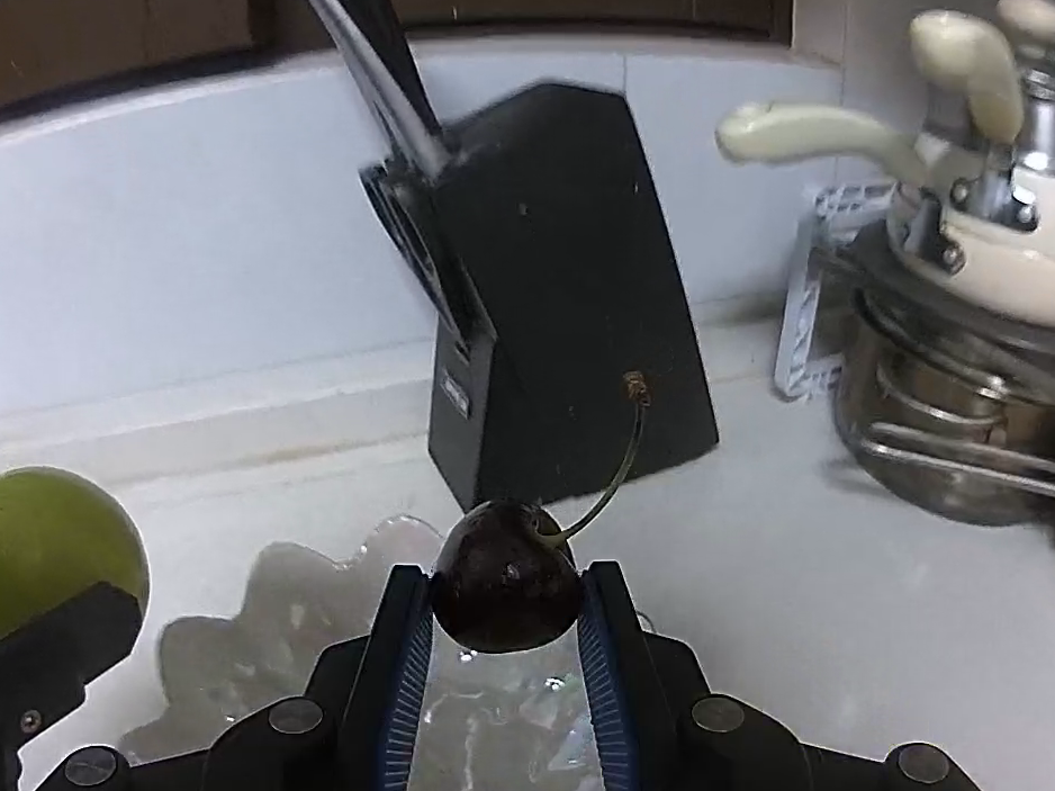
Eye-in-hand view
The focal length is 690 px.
Report the depth value at the dark cherry seen at x=502, y=584. (in cm) Answer in JSON. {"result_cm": 11.1}
For my lab report, what is the width of the dark cherry seen at x=502, y=584? (in cm) Answer in JSON. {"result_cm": 2.5}
